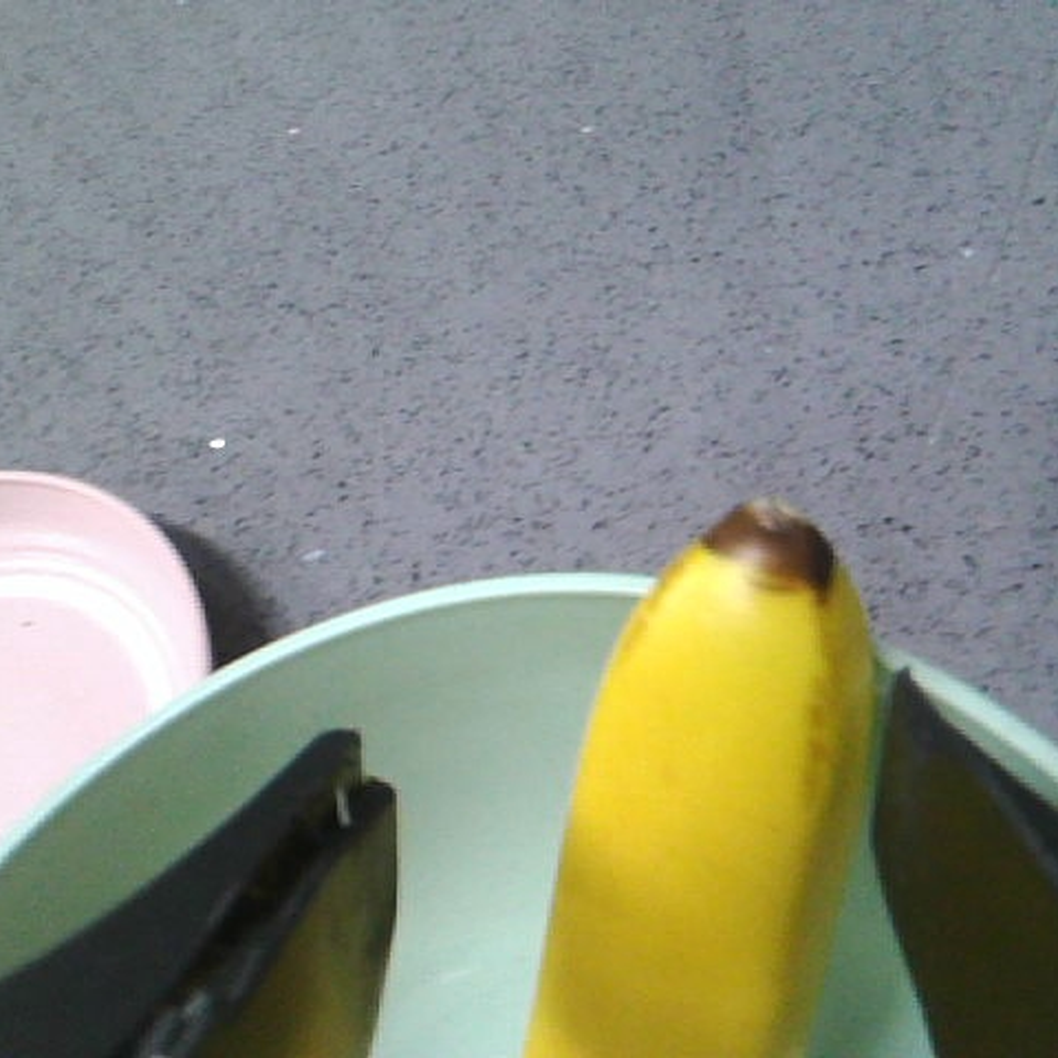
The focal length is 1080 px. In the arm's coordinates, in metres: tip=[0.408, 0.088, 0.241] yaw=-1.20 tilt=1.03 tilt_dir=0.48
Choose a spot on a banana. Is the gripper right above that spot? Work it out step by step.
Banana: pixel (717, 810)
Where the gripper would land: (663, 862)
Error right in the picture ≈ 0.007 m
Error up in the picture ≈ 0.005 m
Picture right, in the arm's axes = (cos(yaw), sin(yaw)) = (cos(-1.20), sin(-1.20)) = (0.362, -0.932)
Picture up, in the arm's axes = (-sin(yaw), cos(yaw)) = (0.932, 0.362)
Move = error right · picture right + error up · picture up = 0.007 · (0.362, -0.932) + 0.005 · (0.932, 0.362) = (0.007, -0.005) m
New position = tip + move = (0.408, 0.088) + (0.007, -0.005) = (0.415, 0.083) m
Distance to move = √(0.007² + (-0.005)²) = 0.009 m
Lined up (within 0.02 m)? 0.009 < 0.02, so yes
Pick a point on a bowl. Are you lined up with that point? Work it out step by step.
Bowl: pixel (468, 682)
Where the gripper would land: (663, 862)
Error right in the picture ≈ -0.036 m
Error up in the picture ≈ 0.044 m
Picture right, in the arm's axes = (cos(yaw), sin(yaw)) = (cos(-1.20), sin(-1.20)) = (0.362, -0.932)
Picture up, in the arm's axes = (-sin(yaw), cos(yaw)) = (0.932, 0.362)
Move = error right · picture right + error up · picture up = -0.036 · (0.362, -0.932) + 0.044 · (0.932, 0.362) = (0.028, 0.049) m
New position = tip + move = (0.408, 0.088) + (0.028, 0.049) = (0.436, 0.137) m
Distance to move = √(0.028² + 0.049²) = 0.056 m
Lined up (within 0.02 m)? 0.056 ≥ 0.02, so no
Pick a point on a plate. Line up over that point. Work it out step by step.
Plate: pixel (56, 627)
Where the gripper would land: (663, 862)
Error right in the picture ≈ -0.187 m
Error up in the picture ≈ 0.119 m
Picture right, in the arm's axes = (cos(yaw), sin(yaw)) = (cos(-1.20), sin(-1.20)) = (0.362, -0.932)
Picture up, in the arm's axes = (-sin(yaw), cos(yaw)) = (0.932, 0.362)
Move = error right · picture right + error up · picture up = -0.187 · (0.362, -0.932) + 0.119 · (0.932, 0.362) = (0.043, 0.217) m
New position = tip + move = (0.408, 0.088) + (0.043, 0.217) = (0.451, 0.305) m
Distance to move = √(0.043² + 0.217²) = 0.221 m
Lined up before moving (within 0.02 m)? 0.221 ≥ 0.02, so no
